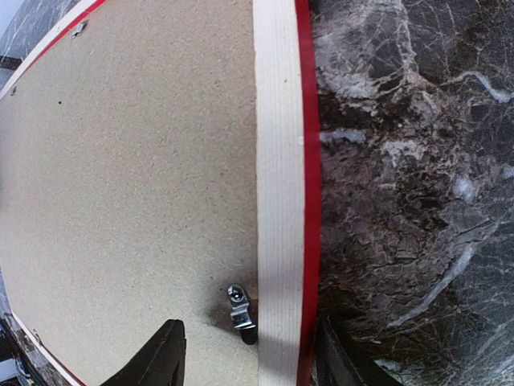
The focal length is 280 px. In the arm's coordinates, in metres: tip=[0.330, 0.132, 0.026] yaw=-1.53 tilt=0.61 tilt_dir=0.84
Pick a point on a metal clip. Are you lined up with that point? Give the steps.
Metal clip: at (243, 323)
Spot straight below the gripper: (260, 323)
Error right in the image ≈ -0.009 m
Error up in the image ≈ -0.005 m
Image right, in the arm's axes = (cos(yaw), sin(yaw)) = (cos(-1.53), sin(-1.53)) = (0.041, -0.999)
Image up, in the arm's axes = (-sin(yaw), cos(yaw)) = (0.999, 0.041)
Move = error right × image right + error up × image up = -0.009 × (0.041, -0.999) + (-0.005) × (0.999, 0.041) = (-0.005, 0.009) m
New position = tip + move = (0.330, 0.132) + (-0.005, 0.009) = (0.325, 0.141) m
Length of the move = √((-0.005)² + 0.009²) = 0.010 m
Lined up (within 0.02 m)? 0.010 < 0.02, so yes
